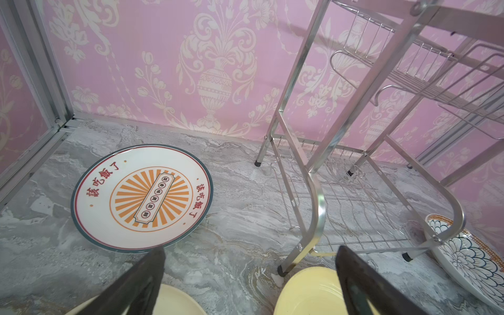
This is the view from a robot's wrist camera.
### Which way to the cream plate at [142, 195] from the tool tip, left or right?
left

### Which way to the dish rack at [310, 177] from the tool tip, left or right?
right

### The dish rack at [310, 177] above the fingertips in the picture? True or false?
True.

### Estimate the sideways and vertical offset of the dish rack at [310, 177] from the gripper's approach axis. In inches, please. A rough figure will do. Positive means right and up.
(3, -2)

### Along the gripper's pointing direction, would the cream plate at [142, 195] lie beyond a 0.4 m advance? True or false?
False.

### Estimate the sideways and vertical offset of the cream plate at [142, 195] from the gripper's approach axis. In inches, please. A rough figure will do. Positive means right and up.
(-7, -4)

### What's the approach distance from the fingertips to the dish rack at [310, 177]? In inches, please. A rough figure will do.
5

